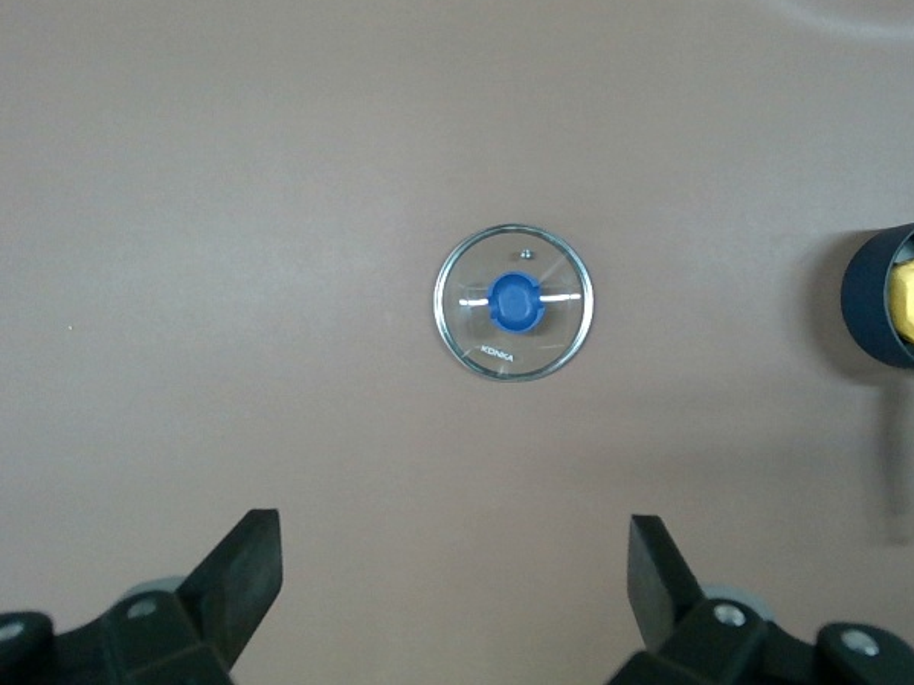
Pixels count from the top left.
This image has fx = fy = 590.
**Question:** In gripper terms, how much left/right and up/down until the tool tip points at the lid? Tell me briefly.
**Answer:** 3.2 centimeters right and 4.6 centimeters up, roughly.

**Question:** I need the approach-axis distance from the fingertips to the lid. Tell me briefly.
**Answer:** The lid: 44.4 centimeters.

